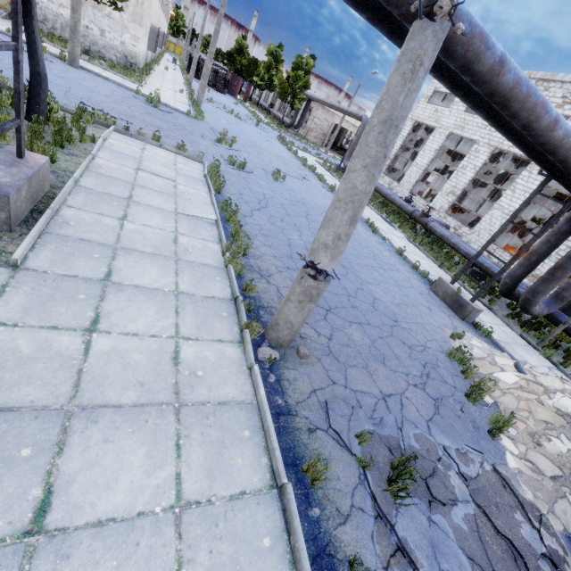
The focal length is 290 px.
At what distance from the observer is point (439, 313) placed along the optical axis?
9.36m

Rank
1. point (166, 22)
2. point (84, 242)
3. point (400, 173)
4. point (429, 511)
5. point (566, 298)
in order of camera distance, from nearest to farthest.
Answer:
1. point (429, 511)
2. point (84, 242)
3. point (566, 298)
4. point (400, 173)
5. point (166, 22)

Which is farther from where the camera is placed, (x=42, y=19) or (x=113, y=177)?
(x=42, y=19)

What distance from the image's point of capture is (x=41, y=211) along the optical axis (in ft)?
15.9

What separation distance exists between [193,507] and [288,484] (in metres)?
0.95

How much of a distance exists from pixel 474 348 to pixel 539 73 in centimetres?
2087

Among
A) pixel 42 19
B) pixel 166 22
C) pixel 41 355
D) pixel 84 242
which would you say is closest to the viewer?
pixel 41 355

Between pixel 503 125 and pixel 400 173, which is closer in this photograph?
pixel 503 125

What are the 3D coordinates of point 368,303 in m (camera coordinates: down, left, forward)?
(0.49, -2.19, 7.58)

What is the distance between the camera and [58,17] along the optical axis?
1728cm

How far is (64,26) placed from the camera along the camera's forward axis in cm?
1756

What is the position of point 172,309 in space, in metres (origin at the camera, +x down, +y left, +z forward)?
(0.36, 1.74, 4.39)

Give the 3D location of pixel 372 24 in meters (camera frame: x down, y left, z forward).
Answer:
(-4.50, -1.50, 4.92)

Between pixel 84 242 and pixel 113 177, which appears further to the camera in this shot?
pixel 113 177

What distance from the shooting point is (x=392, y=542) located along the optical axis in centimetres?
310

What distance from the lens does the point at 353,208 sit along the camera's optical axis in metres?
3.71

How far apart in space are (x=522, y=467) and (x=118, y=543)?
6161 millimetres

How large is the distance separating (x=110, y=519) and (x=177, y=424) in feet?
3.02

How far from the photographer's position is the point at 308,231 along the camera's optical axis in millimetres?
10117

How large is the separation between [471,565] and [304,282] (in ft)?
12.6

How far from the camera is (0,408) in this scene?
8.37 ft

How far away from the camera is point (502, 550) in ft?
11.9

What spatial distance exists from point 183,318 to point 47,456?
2171mm
